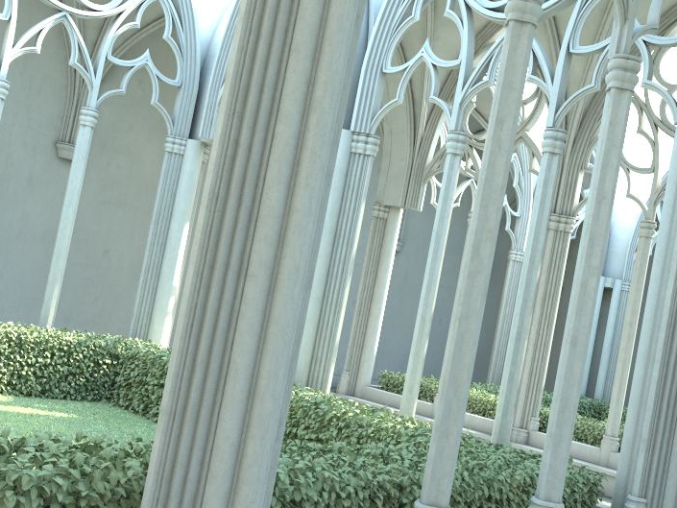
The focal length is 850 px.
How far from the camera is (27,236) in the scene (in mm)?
16233

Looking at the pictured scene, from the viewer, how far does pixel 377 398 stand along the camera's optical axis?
15803 mm

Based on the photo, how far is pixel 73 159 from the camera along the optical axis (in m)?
12.4

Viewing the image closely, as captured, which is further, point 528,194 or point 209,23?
point 528,194

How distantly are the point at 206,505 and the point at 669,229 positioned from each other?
514 centimetres

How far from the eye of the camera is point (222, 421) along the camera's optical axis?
12.5 feet

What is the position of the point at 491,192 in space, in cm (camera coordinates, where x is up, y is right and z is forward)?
(38, 94, 520)

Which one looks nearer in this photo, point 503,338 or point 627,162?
point 627,162

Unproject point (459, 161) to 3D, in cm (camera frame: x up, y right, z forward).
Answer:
(102, 134, 941)

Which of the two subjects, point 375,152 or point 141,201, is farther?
point 141,201

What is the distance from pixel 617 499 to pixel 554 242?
688cm

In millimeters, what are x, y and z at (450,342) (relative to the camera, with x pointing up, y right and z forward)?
(-539, 686, 5150)

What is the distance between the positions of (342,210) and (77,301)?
8.45m

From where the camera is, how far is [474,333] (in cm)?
513

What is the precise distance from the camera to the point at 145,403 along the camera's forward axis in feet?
37.2

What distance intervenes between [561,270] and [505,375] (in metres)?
5.59

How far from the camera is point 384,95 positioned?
16402mm

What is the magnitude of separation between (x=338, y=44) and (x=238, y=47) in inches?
17.8

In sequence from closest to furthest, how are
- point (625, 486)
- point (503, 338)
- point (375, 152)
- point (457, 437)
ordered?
point (457, 437) < point (625, 486) < point (375, 152) < point (503, 338)

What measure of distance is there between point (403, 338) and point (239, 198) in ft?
64.8

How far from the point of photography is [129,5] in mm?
12679

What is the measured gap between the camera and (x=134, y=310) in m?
13.2

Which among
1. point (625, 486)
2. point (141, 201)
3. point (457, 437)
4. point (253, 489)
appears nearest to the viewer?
point (253, 489)
